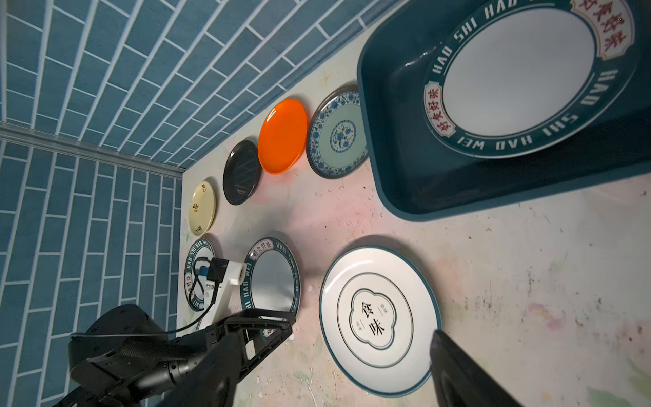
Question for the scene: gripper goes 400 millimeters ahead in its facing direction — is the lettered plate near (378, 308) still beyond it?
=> No.
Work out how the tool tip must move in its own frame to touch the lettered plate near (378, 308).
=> The gripper should go 7.1 centimeters to the right, 17.5 centimeters down and 17.4 centimeters forward.
